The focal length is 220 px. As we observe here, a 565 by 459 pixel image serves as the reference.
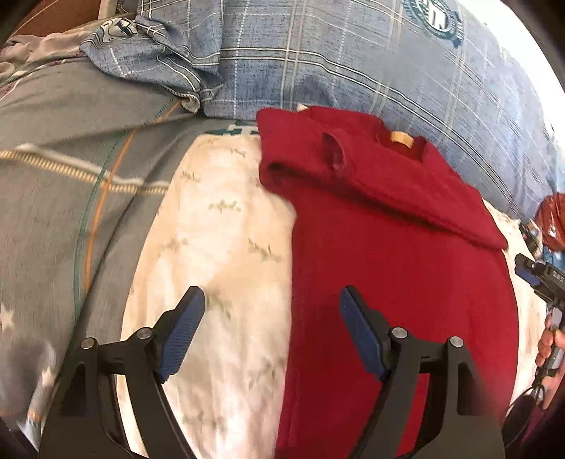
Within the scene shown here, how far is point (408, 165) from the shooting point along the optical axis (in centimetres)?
21.9

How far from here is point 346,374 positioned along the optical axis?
0.100m

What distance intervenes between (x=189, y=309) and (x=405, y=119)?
0.383 m

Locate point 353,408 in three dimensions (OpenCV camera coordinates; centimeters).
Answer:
(4.7, 10.2, 8.9)

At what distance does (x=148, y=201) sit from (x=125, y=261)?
0.062 meters

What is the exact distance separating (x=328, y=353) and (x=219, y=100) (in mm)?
338

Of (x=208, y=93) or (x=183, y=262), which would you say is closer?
(x=183, y=262)

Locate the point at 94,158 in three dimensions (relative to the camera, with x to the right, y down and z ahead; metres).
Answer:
(-0.150, -0.062, 0.131)

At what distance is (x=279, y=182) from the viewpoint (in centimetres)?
17.4

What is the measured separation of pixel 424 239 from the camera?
16.9cm

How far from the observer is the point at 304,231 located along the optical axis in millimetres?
150

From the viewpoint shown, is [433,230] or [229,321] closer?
[229,321]

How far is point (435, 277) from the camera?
0.480 feet

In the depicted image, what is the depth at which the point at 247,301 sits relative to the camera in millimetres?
126

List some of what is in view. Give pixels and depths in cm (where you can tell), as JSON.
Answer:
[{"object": "crumpled blue plaid cloth", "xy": [148, 57]}, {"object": "grey plaid blanket", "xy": [60, 184]}, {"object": "big blue plaid pillow", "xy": [353, 60], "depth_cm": 23.0}, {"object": "tan neck label", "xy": [402, 138], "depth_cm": 27.7}, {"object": "cream floral sheet", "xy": [219, 247], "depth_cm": 14.6}, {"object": "small red knitted sweater", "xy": [396, 268], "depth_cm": 14.5}]

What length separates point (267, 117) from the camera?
22.4cm

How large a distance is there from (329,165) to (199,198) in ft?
0.361
